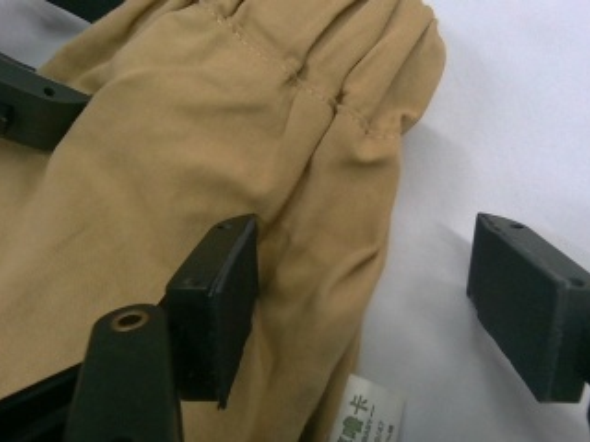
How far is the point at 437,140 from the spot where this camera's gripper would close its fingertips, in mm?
44

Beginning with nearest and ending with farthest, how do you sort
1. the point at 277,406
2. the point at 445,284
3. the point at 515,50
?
the point at 277,406
the point at 445,284
the point at 515,50

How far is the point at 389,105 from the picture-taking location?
104mm

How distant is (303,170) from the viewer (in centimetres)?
10.0

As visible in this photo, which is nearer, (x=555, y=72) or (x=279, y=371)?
(x=279, y=371)

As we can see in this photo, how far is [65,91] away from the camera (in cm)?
11.2

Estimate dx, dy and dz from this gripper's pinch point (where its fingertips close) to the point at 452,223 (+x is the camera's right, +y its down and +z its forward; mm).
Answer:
(28, -6, 2)

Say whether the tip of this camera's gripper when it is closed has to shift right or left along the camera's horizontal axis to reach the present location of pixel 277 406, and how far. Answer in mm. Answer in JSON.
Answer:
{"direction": "left", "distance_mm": 22}

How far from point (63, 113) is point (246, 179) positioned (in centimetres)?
5.3

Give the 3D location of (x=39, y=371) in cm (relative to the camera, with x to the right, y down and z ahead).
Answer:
(-5.8, 3.4, 9.6)

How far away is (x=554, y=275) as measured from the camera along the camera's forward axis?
0.210 ft

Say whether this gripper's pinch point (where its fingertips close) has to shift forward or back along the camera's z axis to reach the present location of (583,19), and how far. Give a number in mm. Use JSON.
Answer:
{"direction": "forward", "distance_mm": 21}

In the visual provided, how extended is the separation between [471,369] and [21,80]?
0.487 feet

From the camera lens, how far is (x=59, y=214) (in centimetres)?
10.5

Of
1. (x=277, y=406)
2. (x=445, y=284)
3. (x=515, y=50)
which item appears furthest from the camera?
(x=515, y=50)

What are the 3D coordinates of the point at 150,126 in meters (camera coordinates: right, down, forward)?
(-0.037, -0.024, 0.106)

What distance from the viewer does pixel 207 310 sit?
68mm

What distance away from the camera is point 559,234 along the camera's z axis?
0.348 feet

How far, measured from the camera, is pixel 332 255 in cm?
9.3

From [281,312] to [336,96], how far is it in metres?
0.056

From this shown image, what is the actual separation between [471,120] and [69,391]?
0.125 meters

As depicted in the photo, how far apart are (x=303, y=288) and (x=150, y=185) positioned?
4.6 cm

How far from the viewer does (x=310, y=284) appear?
0.093 m

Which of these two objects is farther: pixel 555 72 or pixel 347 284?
pixel 555 72

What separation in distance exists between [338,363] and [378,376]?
21mm

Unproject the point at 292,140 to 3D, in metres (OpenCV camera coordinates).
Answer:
(0.000, -0.020, 0.101)

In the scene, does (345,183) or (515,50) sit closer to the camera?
(345,183)
